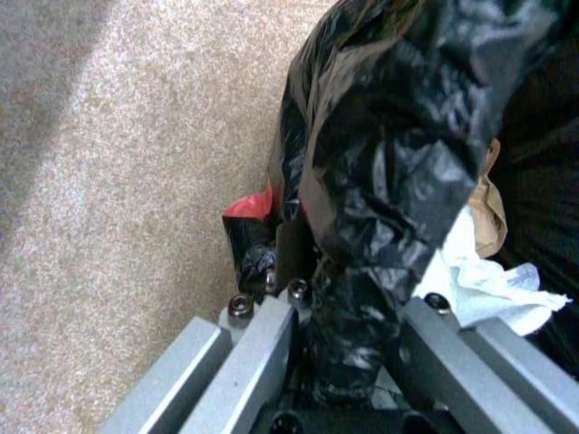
which nearer pixel [262, 133] vs pixel [29, 279]:
pixel [29, 279]
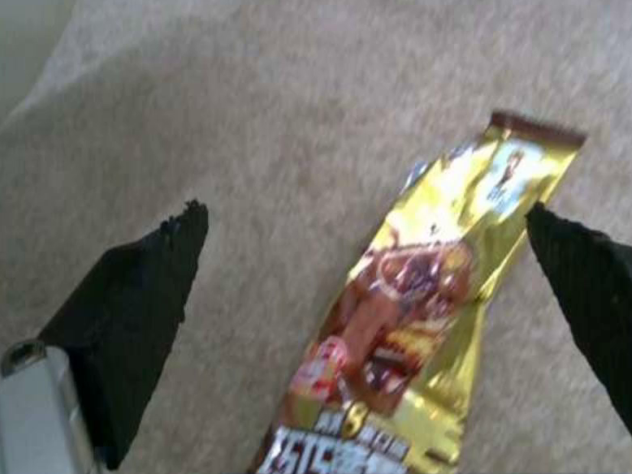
which nearer pixel [418, 139] vs pixel [623, 316]:
pixel [623, 316]
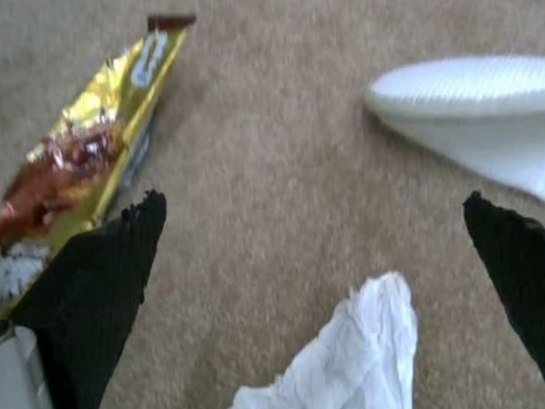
which nearer pixel [13, 63] vs the gold wrapper near [74, 162]:
the gold wrapper near [74, 162]
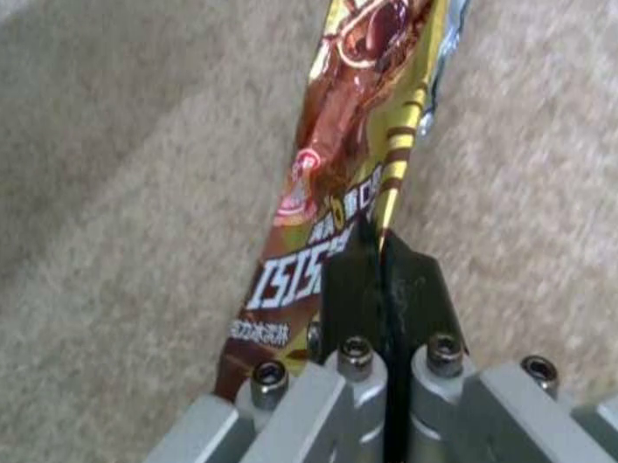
which nearer the gold snack wrapper near [360, 130] vs pixel [548, 71]:
the gold snack wrapper near [360, 130]
